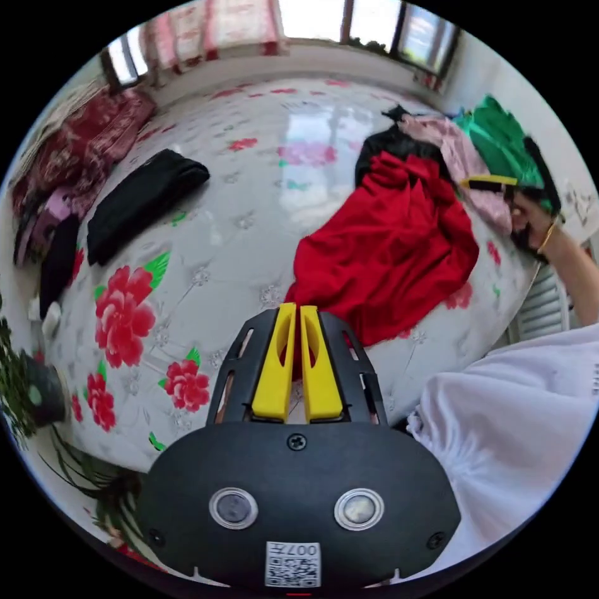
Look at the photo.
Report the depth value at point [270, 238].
Approx. 273 millimetres
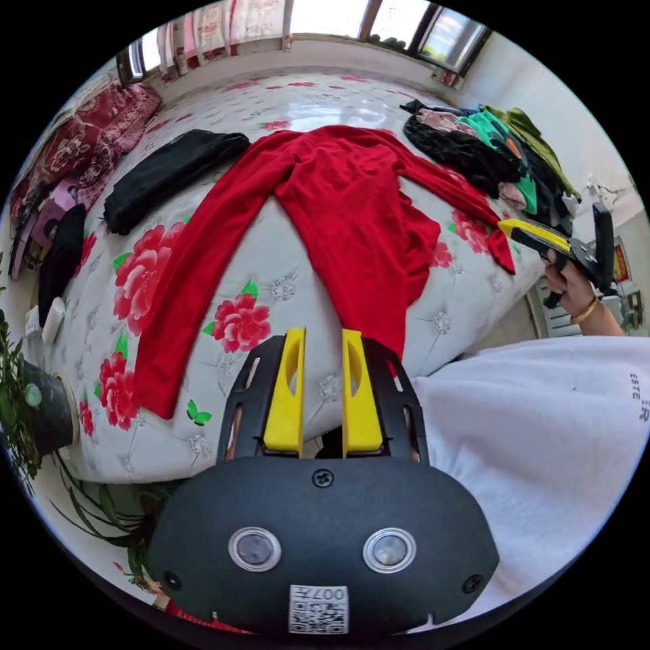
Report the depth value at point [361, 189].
Approx. 282 millimetres
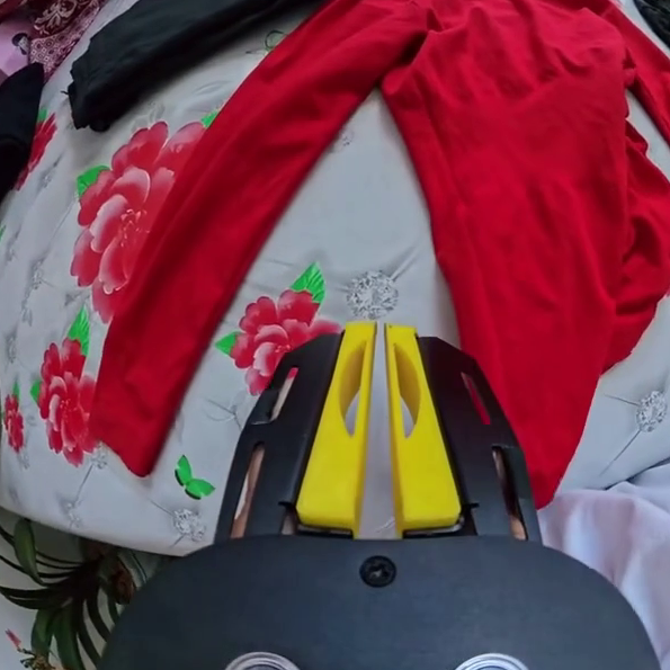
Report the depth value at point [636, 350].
Approx. 164 millimetres
